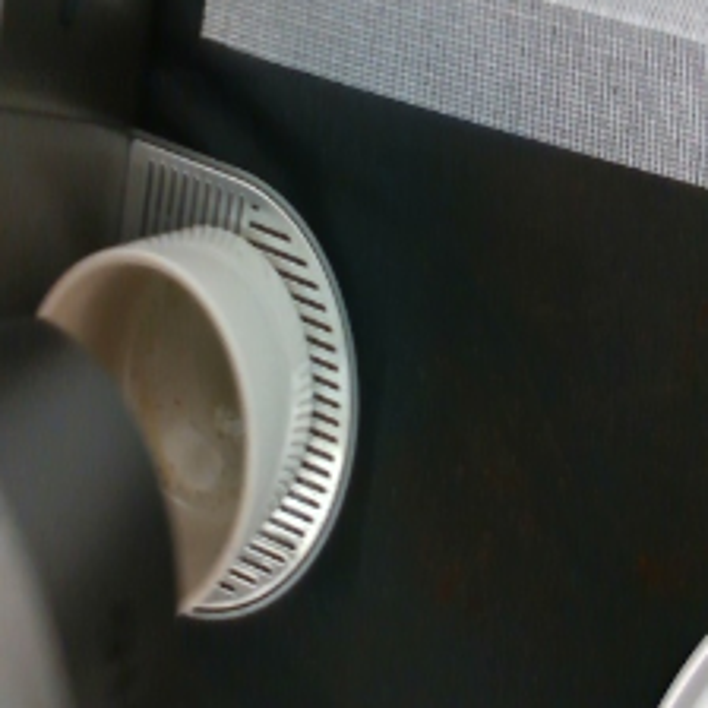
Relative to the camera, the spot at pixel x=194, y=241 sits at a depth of 12.6 inches.
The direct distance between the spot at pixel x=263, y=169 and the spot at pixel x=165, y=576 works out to 8.6 inches.
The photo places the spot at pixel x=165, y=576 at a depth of 7.3 inches.
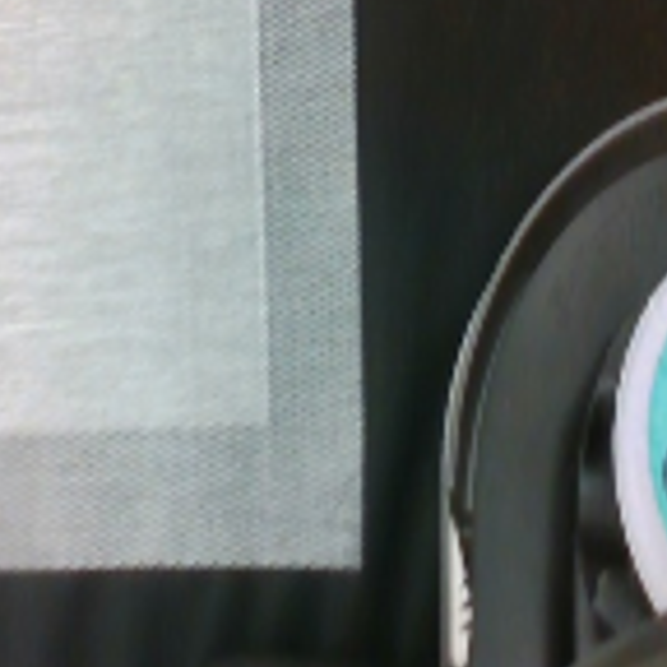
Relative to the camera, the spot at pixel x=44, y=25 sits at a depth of 19.6 inches.
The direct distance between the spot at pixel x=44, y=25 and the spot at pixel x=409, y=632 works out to 9.3 inches.
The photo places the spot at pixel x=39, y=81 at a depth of 19.6 inches.
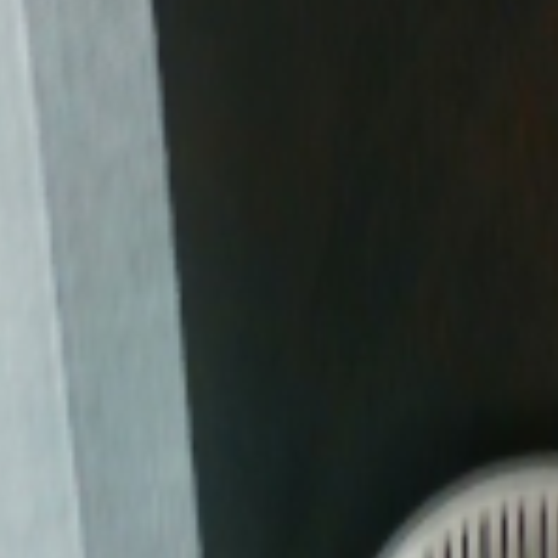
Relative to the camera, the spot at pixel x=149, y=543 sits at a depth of 18.2 inches.
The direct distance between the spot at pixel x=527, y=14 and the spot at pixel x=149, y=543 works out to 6.6 inches.
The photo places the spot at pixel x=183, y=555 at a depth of 18.2 inches.
